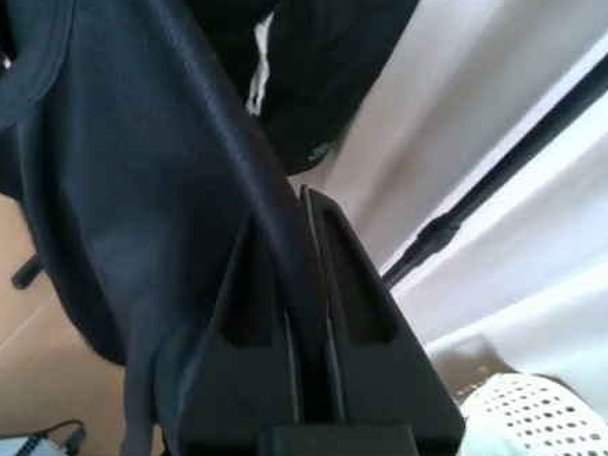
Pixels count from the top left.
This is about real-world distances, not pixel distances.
pixel 248,74 to pixel 468,366 straight line = 994 millimetres
pixel 309,27 camera distance = 479 millimetres
pixel 468,366 distance from lens = 1185 millimetres
